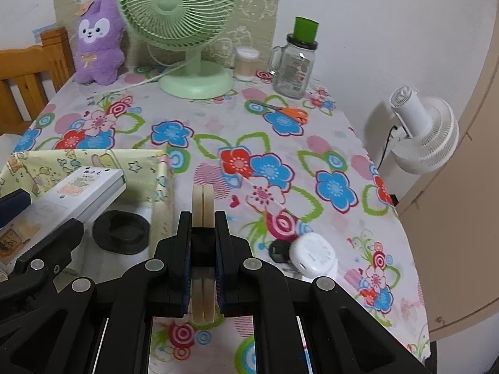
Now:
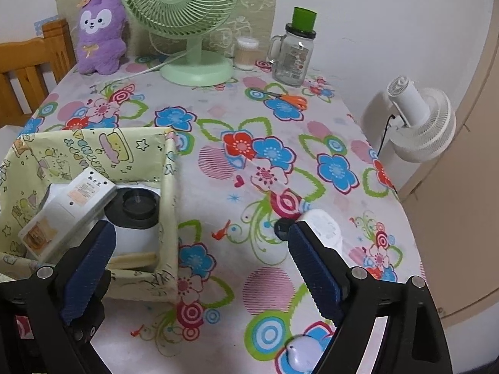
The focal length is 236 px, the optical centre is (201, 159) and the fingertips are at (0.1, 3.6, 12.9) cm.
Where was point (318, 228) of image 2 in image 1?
[313, 253]
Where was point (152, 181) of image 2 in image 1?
[145, 201]
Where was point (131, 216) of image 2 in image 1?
[118, 241]
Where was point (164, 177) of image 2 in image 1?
[155, 203]
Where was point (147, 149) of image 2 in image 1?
[140, 171]
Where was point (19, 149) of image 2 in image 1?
[14, 166]
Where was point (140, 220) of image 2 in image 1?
[128, 245]
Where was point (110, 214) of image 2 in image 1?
[98, 237]
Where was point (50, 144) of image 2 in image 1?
[44, 162]
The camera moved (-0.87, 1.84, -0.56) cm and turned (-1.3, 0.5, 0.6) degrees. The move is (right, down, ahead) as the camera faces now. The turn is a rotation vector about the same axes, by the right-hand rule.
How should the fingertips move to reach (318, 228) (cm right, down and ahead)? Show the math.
Same point in image 1: (313, 253)
Lens distortion: too large to triangulate
Estimated depth ≈ 21.7 cm
Right of the camera ≈ 12.3 cm
Down from the camera ≈ 7.2 cm
Offset = (right, down, depth) - fingertips = (12.3, 7.2, 21.7) - (0.1, 3.6, 12.9) = (12.2, 3.6, 8.8) cm
Between the fingers? no
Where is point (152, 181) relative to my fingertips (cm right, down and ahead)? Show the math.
Same point in image 1: (145, 201)
Lens distortion: too large to triangulate
Estimated depth ≈ 28.0 cm
Right of the camera = (x - centre x) * depth / focal length = (152 - 201) * 28.0 / 236 = -5.8 cm
Down from the camera = (y - centre y) * depth / focal length = (181 - 159) * 28.0 / 236 = 2.6 cm
Offset = (right, down, depth) - fingertips = (-5.8, 2.6, 28.0) - (0.1, 3.6, 12.9) = (-5.9, -1.0, 15.1) cm
Between the fingers? no
